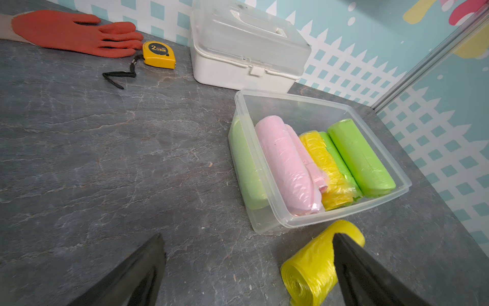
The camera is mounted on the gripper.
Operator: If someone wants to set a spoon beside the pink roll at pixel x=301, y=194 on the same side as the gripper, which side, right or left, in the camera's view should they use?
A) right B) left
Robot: B)
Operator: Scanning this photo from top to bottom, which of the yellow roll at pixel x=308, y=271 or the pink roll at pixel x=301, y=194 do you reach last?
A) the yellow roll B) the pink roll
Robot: A)
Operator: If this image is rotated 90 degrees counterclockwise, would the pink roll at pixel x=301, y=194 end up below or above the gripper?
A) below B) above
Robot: B)
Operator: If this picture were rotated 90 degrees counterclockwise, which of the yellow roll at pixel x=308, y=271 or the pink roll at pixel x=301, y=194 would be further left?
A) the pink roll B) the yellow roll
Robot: A)
